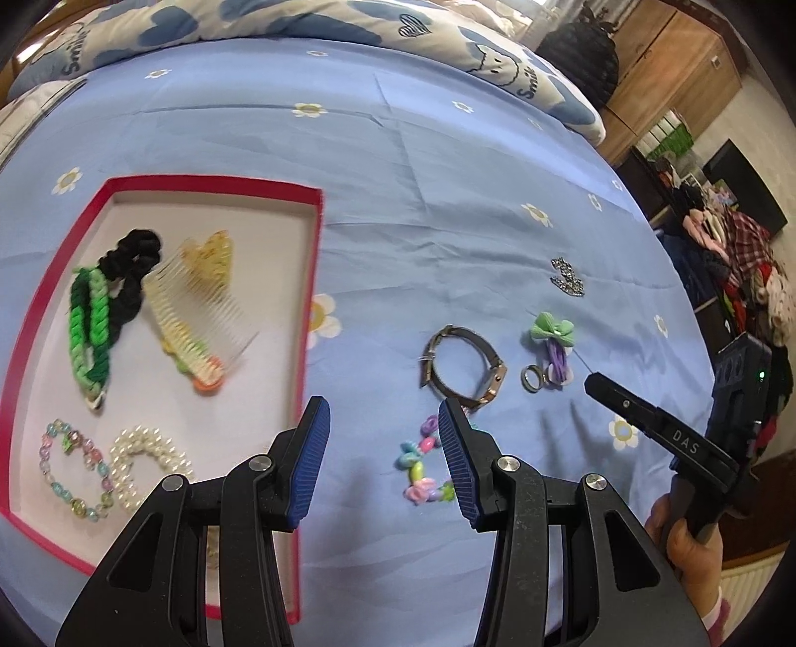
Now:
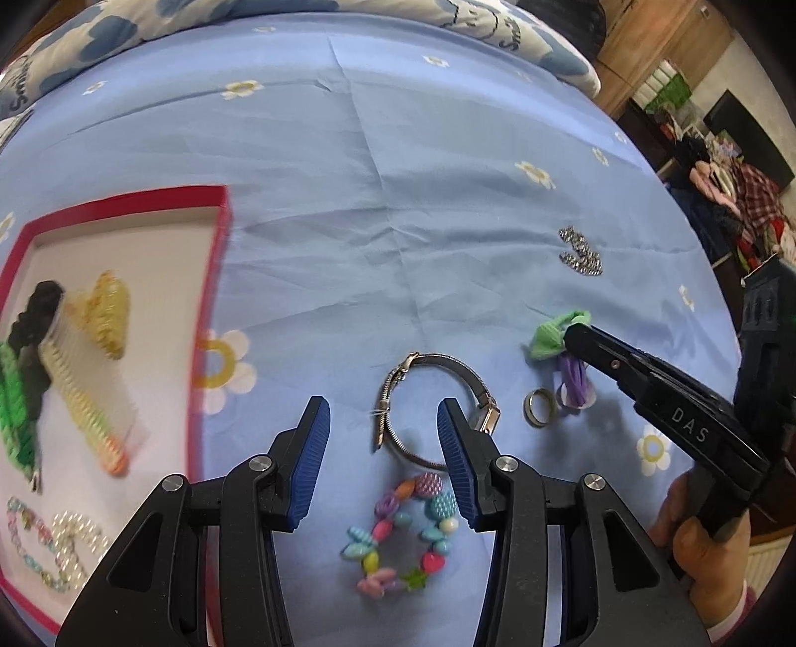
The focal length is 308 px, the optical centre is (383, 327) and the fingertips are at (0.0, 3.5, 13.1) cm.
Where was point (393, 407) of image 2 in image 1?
[436, 357]
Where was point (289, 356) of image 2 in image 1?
[363, 316]
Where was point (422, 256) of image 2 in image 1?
[453, 264]
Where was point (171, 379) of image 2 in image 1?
[274, 321]
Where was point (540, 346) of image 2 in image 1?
[534, 335]
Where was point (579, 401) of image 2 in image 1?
[561, 378]
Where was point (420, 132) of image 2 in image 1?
[452, 172]
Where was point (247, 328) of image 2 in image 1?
[332, 293]
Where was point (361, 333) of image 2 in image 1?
[412, 308]
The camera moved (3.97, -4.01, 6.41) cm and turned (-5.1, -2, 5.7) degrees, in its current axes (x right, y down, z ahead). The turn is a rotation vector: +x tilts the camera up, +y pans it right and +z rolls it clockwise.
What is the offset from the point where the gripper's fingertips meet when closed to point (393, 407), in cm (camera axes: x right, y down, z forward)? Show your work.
Same point in image 1: (436, 357)
Lens distortion: small
With the camera's turn undone = (436, 357) rotated by (5.1, 2, -5.7) degrees = (448, 324)
Disparity in y = 324 - 407 = -83 px
Pixels from centre = 324 - 327 = -3 px
Depth = (focal length * move down - pixels from centre * move ahead) / disparity = (308 * (-4.01) - (-3) * 6.41) / (-83) = (-1235.08 - (-19.23)) / (-83) = -1215.85 / (-83) = 14.6 cm
Right of the camera = (x - centre x) * depth / focal length = (393 - 383) * 14.6 / 308 = 0.5 cm
Down from the camera = (y - centre y) * depth / focal length = (407 - 327) * 14.6 / 308 = 3.8 cm
From the fingertips = (right, down, depth) - fingertips = (0.5, 3.8, 14.6) - (0.0, 3.5, 13.1) = (0.5, 0.3, 1.5) cm
Is that point where the fingertips would close? maybe
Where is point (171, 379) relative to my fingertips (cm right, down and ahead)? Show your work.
Same point in image 1: (274, 321)
Lens distortion: too large to triangulate
Depth ≈ 12.6 cm
Right of the camera ≈ -10.6 cm
Down from the camera ≈ 2.6 cm
From the fingertips = (right, down, depth) - fingertips = (-10.6, 2.6, 12.6) - (0.0, 3.5, 13.1) = (-10.6, -0.9, -0.5) cm
Is that point where the fingertips would close? no
